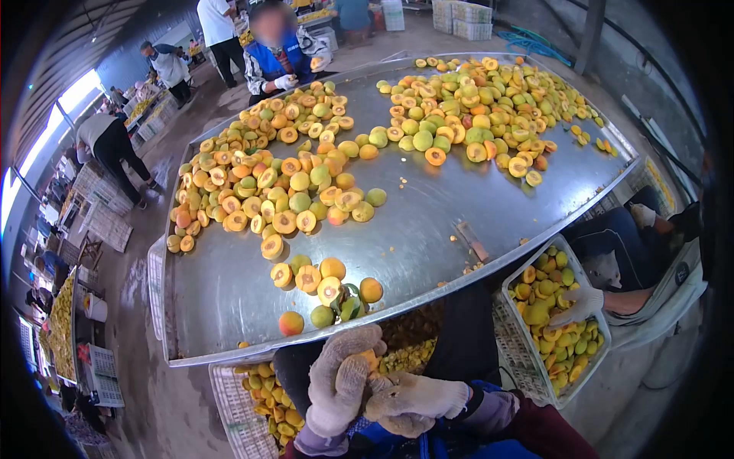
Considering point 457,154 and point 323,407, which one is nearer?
point 323,407

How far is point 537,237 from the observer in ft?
1.56

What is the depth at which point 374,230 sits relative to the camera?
62.4 cm

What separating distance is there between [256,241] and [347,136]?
0.50 m

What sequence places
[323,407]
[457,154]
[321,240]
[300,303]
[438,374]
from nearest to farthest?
[323,407]
[438,374]
[300,303]
[321,240]
[457,154]

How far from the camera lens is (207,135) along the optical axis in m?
0.98

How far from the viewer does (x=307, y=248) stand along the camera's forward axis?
0.63 meters

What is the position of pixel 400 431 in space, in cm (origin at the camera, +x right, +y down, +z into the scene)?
(4.6, 23.3, 18.8)

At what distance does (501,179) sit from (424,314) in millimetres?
542

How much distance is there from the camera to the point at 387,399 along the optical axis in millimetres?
206

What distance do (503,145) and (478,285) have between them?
494mm

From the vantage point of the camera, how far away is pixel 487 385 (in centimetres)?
35.6

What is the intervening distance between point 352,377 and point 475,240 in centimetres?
46.1

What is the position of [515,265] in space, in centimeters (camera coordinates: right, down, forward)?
(47.7, 11.6, 59.9)

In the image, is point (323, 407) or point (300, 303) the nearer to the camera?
point (323, 407)

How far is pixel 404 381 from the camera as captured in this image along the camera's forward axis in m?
0.23

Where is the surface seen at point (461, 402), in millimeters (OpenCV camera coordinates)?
(127, 219, 212)

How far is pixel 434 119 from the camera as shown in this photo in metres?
0.71

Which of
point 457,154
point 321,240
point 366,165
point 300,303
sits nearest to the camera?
point 300,303

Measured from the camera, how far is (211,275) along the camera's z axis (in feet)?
2.08

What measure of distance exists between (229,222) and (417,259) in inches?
22.97

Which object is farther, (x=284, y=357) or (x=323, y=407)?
(x=284, y=357)

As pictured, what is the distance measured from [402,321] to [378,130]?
2.206 feet
